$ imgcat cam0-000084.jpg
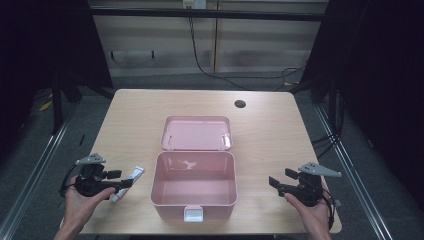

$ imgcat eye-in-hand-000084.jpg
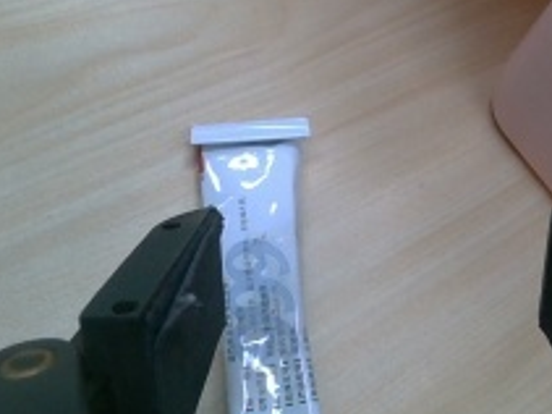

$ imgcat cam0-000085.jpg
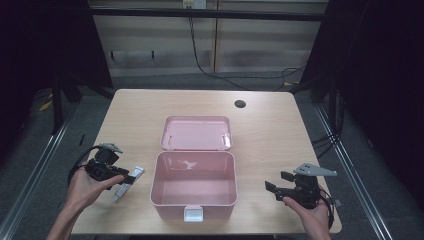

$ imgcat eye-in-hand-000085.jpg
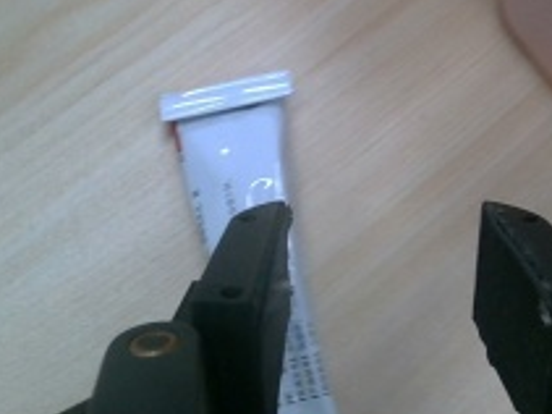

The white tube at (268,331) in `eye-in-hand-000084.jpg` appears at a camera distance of 5.3 inches.
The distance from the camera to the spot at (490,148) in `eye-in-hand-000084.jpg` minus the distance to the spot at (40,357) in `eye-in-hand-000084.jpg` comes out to 4.9 inches.
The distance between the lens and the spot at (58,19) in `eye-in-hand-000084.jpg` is 7.1 inches.
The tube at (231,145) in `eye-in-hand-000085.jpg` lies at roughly 5.9 inches from the camera.
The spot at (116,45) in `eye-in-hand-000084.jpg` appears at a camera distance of 7.1 inches.
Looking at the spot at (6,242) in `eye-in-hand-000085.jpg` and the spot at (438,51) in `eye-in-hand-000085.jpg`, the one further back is the spot at (438,51) in `eye-in-hand-000085.jpg`.
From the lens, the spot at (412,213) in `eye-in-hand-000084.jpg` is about 7.0 inches away.
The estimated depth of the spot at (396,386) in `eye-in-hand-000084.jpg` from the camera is 6.0 inches.
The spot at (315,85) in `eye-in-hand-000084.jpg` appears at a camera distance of 7.5 inches.
